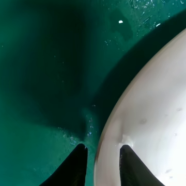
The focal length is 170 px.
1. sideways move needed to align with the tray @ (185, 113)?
right 5.1 cm
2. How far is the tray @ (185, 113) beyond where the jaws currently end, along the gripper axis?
approximately 1.5 cm
